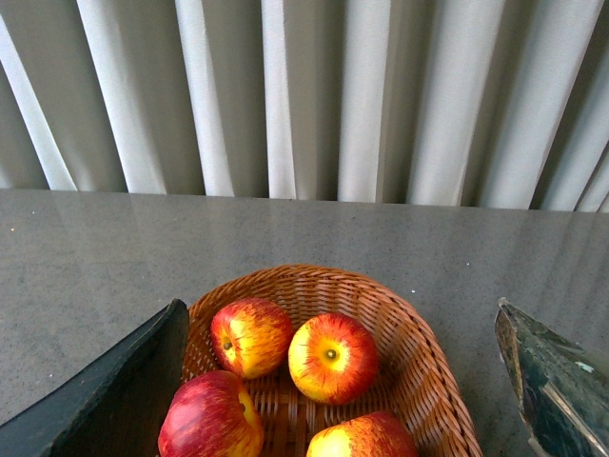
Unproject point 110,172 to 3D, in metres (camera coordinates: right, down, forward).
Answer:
(-0.381, -0.121, 0.746)

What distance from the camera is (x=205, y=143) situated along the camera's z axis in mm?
657

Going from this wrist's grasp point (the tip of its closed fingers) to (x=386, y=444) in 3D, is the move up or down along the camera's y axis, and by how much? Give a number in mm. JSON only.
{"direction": "down", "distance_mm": 100}

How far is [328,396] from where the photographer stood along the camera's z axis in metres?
0.296

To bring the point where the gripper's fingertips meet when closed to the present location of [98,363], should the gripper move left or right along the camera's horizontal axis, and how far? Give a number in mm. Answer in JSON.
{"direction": "left", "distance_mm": 49}

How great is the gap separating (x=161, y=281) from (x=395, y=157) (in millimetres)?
430

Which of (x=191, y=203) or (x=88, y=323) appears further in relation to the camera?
(x=191, y=203)

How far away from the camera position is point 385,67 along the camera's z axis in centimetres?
55.1

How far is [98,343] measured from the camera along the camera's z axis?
41.0 centimetres

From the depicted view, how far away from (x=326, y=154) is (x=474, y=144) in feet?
0.802

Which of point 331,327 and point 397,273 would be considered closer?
point 331,327

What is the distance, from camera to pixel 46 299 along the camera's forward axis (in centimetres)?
47.3

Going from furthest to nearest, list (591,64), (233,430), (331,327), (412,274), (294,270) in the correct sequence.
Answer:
(591,64) → (412,274) → (294,270) → (331,327) → (233,430)

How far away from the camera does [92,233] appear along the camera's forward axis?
1.992ft

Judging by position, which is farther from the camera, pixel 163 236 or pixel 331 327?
pixel 163 236

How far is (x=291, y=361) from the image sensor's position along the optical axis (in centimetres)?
30.8

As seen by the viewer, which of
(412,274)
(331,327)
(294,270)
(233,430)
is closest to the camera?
(233,430)

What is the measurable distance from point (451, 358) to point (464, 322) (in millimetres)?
60

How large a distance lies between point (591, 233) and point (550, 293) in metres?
0.203

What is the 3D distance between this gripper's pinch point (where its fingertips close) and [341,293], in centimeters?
29.5

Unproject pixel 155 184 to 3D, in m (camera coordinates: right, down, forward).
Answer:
(-0.279, -0.094, 0.713)

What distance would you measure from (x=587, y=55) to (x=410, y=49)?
0.256 metres

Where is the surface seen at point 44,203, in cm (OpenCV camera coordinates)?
(-48.3, -5.7, 69.9)

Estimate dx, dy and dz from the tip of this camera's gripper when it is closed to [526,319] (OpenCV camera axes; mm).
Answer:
(43, -1, -14)

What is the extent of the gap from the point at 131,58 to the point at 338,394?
57.1cm

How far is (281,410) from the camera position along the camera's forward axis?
32.1 cm

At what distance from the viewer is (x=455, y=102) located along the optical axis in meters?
0.571
